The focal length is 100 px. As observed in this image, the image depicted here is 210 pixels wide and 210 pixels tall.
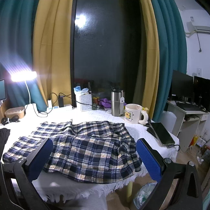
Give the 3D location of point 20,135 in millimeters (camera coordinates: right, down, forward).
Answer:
(-414, 146, 346)

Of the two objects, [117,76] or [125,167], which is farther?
[117,76]

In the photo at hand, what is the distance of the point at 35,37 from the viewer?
38.5 cm

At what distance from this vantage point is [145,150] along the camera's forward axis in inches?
3.49

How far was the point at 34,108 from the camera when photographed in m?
0.575

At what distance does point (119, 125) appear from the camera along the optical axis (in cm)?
45.5

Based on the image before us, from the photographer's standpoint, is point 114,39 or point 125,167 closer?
point 125,167

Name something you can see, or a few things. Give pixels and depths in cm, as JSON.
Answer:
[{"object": "pants", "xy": [89, 147], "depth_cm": 27.4}]

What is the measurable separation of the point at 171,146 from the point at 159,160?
1.170 feet

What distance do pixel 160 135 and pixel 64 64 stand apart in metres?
0.687

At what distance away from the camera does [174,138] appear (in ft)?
1.195

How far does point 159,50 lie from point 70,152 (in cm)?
91.1

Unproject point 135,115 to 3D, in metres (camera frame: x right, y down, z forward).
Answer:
(0.156, 0.054, 0.500)

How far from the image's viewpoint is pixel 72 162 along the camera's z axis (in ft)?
0.770

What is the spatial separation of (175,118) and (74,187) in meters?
1.098

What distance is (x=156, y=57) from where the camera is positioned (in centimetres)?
65.9

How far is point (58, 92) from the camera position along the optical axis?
666mm

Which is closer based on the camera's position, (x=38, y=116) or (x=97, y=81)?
(x=38, y=116)
